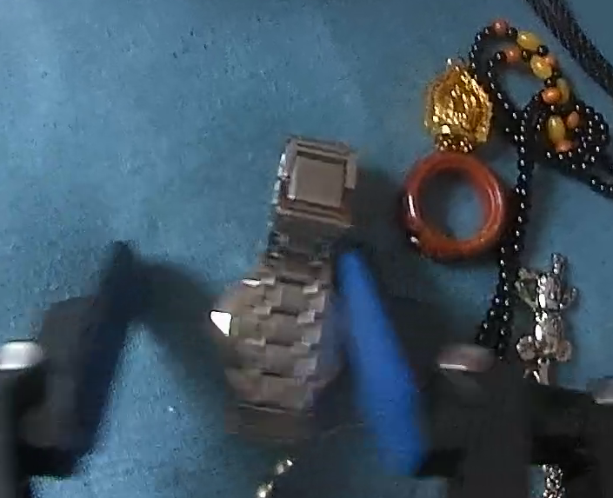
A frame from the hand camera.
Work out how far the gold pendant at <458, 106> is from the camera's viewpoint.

From the viewpoint of this photo, the gold pendant at <458, 106> is 13.5cm away.

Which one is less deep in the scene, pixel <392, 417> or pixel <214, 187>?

Between pixel <392, 417> and pixel <214, 187>, the lens is nearest to pixel <392, 417>.

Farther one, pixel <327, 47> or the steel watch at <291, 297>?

Ranking pixel <327, 47> and the steel watch at <291, 297> by depth, the farther comes out as pixel <327, 47>.

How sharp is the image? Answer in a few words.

Somewhat blurry, especially the gripper

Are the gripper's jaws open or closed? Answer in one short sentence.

The gripper's jaws are open.

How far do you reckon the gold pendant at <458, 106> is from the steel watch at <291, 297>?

The actual distance between the gold pendant at <458, 106> and the steel watch at <291, 297> is close to 6.9cm.

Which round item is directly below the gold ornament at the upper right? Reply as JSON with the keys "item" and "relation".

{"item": "reddish-brown ring", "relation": "directly below the gold ornament"}

